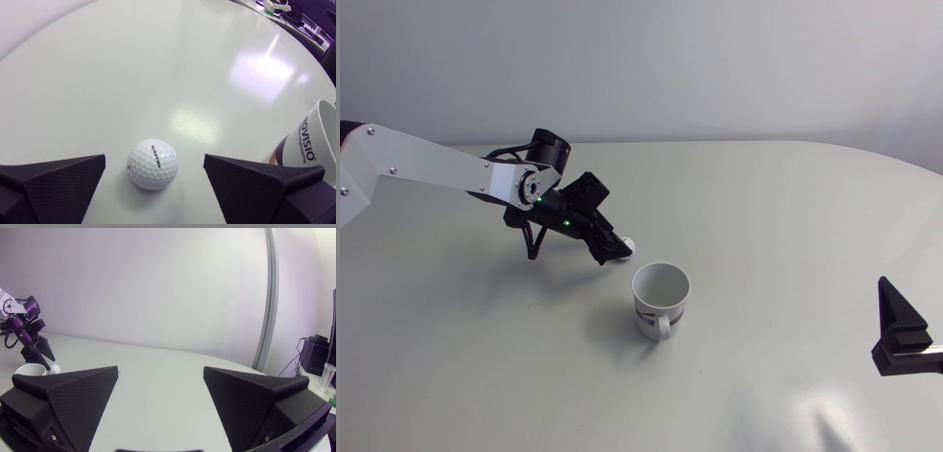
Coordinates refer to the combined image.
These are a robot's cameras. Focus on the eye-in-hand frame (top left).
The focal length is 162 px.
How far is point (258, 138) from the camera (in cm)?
17.5
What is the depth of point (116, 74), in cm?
22.0
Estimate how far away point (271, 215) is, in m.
0.041
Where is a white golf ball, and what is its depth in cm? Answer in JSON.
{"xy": [153, 164], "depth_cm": 11.4}
